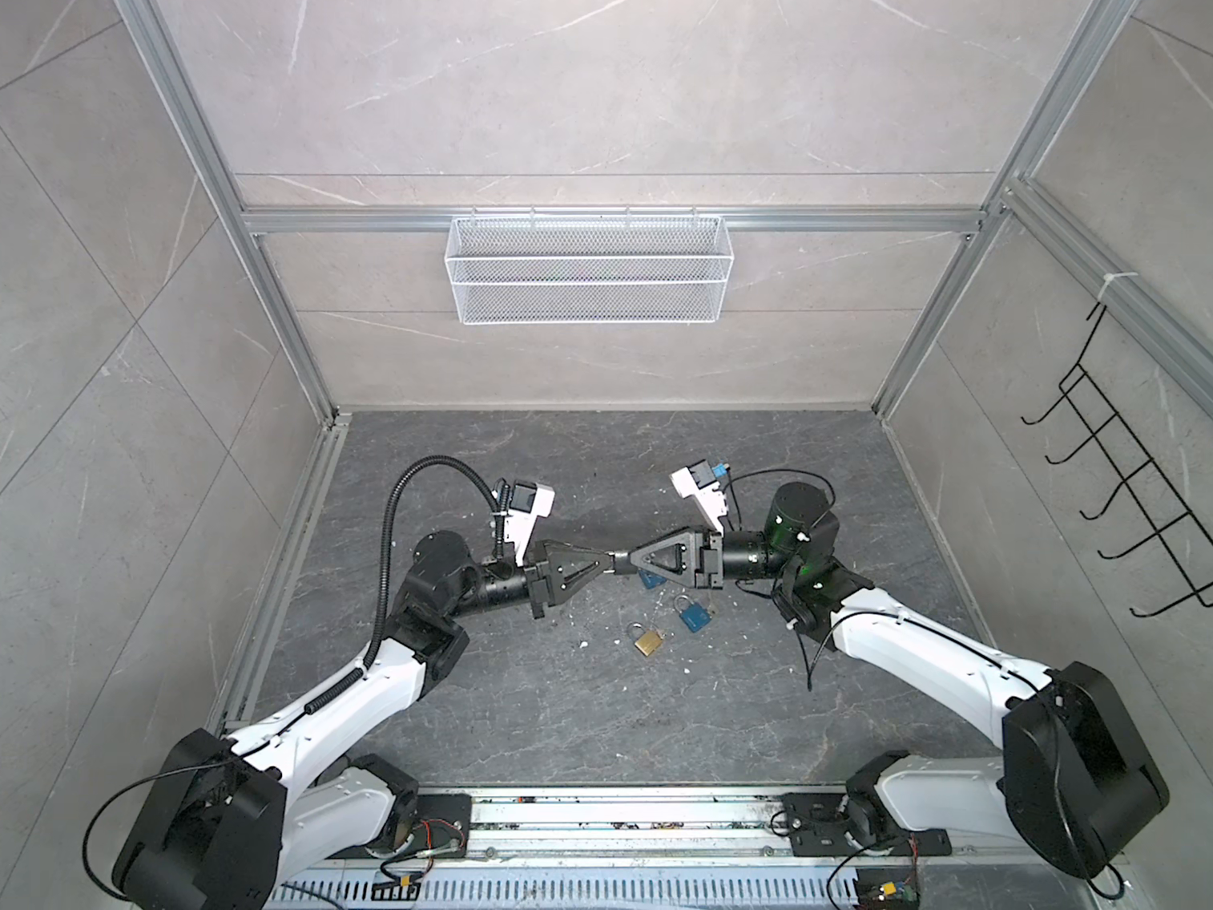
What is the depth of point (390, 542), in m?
0.596
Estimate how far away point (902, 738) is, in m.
0.823
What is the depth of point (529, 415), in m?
1.230
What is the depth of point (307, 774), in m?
0.460
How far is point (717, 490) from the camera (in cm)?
69.4
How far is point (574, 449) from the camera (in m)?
1.169
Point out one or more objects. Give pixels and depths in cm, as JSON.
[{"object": "aluminium mounting rail", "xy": [518, 827], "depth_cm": 76.4}]
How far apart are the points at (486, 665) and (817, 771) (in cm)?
48.9
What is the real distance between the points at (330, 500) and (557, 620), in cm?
49.0
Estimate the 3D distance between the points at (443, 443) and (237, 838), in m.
0.828
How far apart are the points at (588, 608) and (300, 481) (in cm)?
66.0
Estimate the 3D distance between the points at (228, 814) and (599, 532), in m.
0.709
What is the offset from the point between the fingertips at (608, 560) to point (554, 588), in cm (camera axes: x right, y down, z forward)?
-6.4, 2.8, -2.9
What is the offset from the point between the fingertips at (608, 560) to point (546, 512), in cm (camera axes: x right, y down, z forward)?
-7.1, -6.0, -4.0
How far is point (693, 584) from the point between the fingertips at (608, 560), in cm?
10.3
